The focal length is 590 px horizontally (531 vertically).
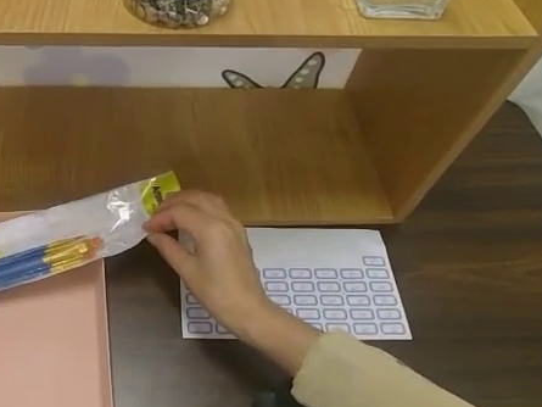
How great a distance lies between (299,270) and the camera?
56.8 centimetres

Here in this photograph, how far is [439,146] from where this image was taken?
0.546m

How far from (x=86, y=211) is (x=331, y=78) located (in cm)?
35.3

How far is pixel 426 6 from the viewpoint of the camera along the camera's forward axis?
396 mm

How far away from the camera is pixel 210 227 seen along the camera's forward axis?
43.9 cm

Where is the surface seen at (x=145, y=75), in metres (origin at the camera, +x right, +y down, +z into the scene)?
(-0.142, -0.161, 0.645)

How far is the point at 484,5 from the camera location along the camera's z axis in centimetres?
41.6

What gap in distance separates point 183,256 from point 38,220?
147 millimetres

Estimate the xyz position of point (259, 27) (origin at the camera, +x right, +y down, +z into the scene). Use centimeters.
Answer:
(-0.7, -12.1, 35.9)

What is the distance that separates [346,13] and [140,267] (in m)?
0.302

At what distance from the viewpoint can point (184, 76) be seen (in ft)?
2.163

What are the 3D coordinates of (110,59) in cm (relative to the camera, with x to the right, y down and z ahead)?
(-17.8, -17.8, 62.4)

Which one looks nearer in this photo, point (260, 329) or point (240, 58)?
point (260, 329)

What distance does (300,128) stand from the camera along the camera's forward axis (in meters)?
0.660

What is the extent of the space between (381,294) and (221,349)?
0.162 metres

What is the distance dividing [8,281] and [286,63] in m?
0.414

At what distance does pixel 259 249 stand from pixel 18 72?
341 millimetres

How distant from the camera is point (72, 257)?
47.4 centimetres

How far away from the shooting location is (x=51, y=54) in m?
0.602
